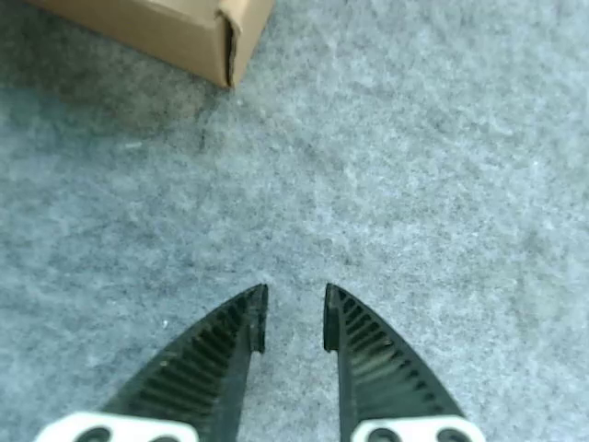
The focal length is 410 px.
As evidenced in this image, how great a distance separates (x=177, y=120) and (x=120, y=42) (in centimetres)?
3.1

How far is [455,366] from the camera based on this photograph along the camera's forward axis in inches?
5.50

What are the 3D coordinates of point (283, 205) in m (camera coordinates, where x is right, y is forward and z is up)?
(-0.007, 0.136, 0.005)

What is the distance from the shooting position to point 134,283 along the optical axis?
0.127m

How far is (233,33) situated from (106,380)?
0.104 m

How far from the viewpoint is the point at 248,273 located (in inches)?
5.22

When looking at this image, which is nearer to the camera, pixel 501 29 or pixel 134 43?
pixel 134 43

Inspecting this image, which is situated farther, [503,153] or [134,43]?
[503,153]

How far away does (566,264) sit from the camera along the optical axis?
14.9cm

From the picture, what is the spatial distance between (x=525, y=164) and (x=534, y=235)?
26 millimetres

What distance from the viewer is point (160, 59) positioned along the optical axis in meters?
0.136

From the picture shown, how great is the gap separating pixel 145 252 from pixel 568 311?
14.5 centimetres

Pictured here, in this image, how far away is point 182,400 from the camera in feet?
0.264

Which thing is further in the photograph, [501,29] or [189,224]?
[501,29]

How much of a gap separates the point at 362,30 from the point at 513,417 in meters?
0.143

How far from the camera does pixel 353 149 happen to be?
0.142 m

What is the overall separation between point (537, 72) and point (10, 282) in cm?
19.2

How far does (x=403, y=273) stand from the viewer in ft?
0.460

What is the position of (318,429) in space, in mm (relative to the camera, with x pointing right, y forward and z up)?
(4, 132, -66)

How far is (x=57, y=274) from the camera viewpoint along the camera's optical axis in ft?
0.407

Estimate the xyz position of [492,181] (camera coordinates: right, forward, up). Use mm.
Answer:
(67, 148, 14)
